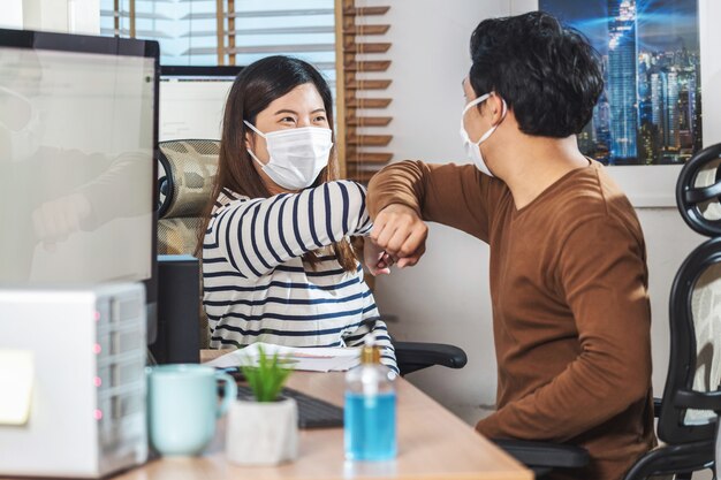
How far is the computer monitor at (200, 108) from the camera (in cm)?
435.6
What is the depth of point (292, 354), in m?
2.664
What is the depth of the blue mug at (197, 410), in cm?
193.7
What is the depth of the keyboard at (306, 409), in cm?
215.6
